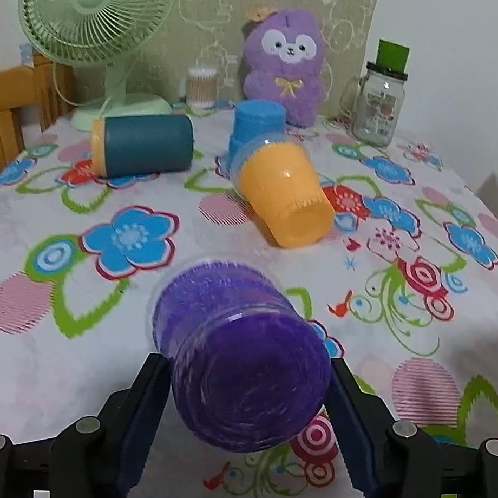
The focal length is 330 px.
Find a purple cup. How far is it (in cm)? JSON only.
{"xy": [250, 367], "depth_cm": 9.2}
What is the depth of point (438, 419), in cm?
17.1
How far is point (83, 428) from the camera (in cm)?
7.1
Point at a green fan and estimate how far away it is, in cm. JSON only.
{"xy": [78, 27], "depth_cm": 29.2}
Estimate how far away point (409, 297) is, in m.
0.248
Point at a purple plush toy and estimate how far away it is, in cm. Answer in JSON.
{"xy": [283, 50], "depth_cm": 44.6}
